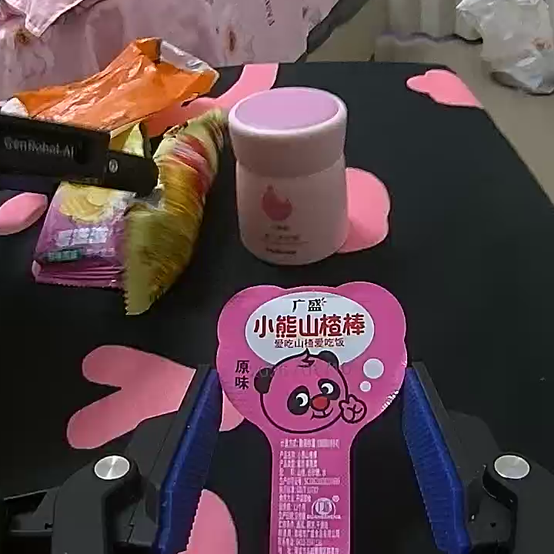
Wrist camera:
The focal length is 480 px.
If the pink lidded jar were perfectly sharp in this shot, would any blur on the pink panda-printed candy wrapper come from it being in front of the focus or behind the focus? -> in front of the focus
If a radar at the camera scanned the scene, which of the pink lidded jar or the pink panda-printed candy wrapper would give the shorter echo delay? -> the pink panda-printed candy wrapper
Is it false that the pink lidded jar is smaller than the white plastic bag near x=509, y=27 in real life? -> no
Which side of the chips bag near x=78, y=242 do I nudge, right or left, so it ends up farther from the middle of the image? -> right
